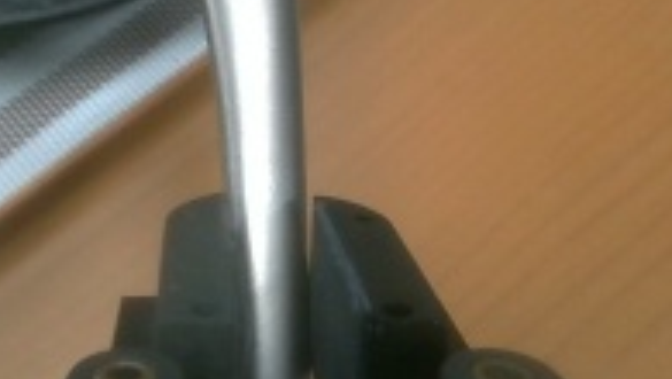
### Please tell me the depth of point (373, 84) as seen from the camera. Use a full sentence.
The distance from the camera to point (373, 84) is 19.2 cm.

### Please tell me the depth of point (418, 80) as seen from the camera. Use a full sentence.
The distance from the camera to point (418, 80) is 19.6 cm.

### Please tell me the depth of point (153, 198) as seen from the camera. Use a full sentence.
The distance from the camera to point (153, 198) is 16.9 cm.

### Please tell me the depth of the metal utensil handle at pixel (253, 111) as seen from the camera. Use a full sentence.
The distance from the camera to the metal utensil handle at pixel (253, 111) is 9.7 cm.

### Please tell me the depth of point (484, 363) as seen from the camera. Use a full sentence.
The distance from the camera to point (484, 363) is 7.5 cm.

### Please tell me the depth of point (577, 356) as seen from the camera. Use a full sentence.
The distance from the camera to point (577, 356) is 18.0 cm.

